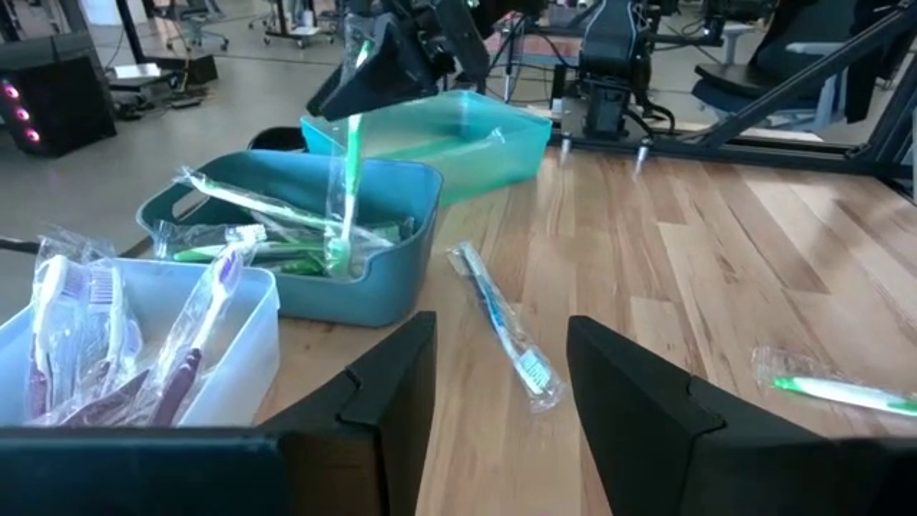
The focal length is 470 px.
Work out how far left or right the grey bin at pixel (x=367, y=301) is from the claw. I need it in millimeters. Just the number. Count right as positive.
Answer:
-76
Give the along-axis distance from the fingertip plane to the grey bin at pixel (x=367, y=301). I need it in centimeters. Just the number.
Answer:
19.6
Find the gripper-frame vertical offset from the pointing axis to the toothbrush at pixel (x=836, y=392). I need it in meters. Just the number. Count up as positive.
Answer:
-0.128
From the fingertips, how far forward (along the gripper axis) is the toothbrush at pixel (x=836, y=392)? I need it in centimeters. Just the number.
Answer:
15.9
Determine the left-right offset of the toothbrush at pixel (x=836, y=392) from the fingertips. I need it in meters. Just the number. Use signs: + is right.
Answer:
0.236
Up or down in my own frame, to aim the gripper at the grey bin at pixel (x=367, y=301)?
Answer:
down
